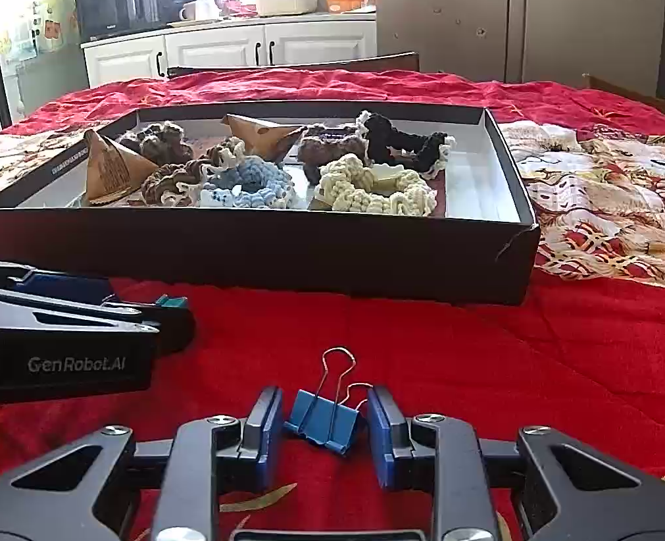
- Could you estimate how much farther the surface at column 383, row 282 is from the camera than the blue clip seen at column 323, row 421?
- Approximately 7.6 cm.
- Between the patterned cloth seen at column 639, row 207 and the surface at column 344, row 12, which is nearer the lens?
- The patterned cloth seen at column 639, row 207.
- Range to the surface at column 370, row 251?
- Approximately 21.5 cm.
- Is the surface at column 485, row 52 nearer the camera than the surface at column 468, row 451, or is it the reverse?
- The surface at column 468, row 451.
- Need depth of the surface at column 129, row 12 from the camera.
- Approximately 180.0 cm.
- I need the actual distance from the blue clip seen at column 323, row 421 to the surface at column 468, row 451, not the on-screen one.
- Approximately 7.1 cm.
